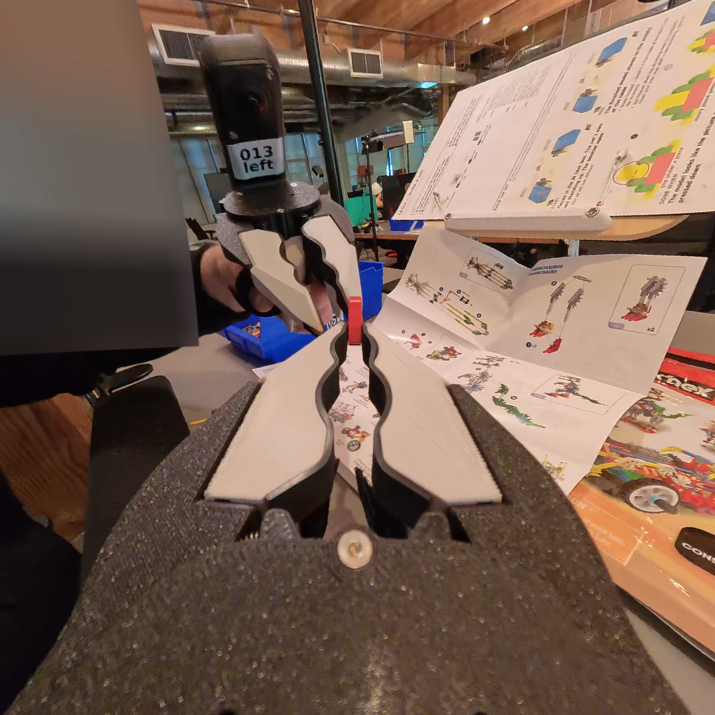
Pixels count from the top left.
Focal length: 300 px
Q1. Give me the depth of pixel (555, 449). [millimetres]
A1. About 259 mm.

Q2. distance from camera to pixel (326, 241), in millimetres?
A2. It's roughly 206 mm from the lens.

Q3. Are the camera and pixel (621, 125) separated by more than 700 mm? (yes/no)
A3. No

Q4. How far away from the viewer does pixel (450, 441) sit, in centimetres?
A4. That's 7.6 cm.

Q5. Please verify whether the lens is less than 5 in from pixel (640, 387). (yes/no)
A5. No

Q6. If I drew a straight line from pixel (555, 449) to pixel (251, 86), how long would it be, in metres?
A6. Estimated: 0.345 m.

